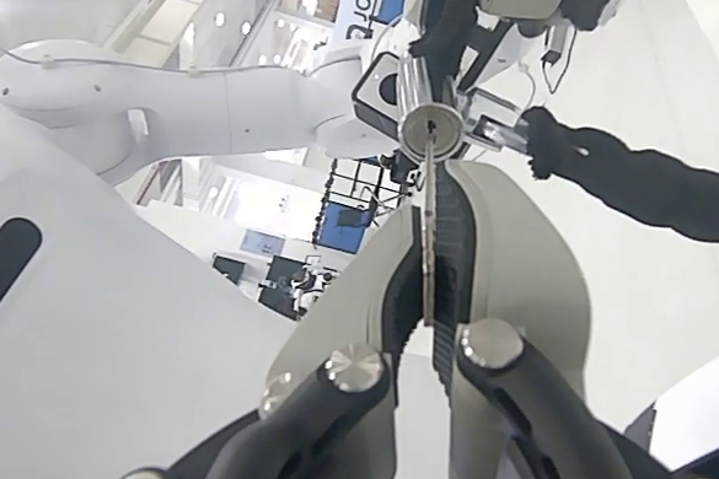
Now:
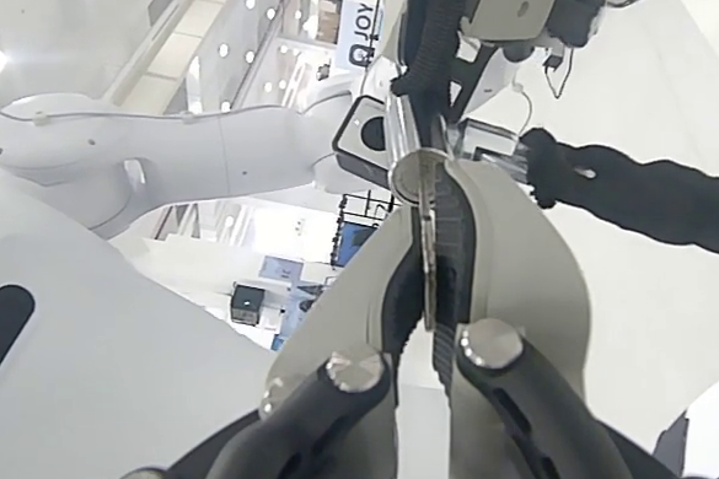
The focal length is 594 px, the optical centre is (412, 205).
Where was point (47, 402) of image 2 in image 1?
[49, 334]
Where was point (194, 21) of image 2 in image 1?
out of view
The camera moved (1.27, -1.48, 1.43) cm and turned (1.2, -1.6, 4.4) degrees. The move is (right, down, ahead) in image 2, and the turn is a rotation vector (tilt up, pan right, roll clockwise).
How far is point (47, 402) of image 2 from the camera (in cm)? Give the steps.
Same point in image 1: (49, 334)
Lens distortion: too large to triangulate
Depth ≈ 34.3 cm
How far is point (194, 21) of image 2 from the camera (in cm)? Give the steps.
Same point in image 1: out of view, so can't triangulate
Depth ≈ 588.1 cm
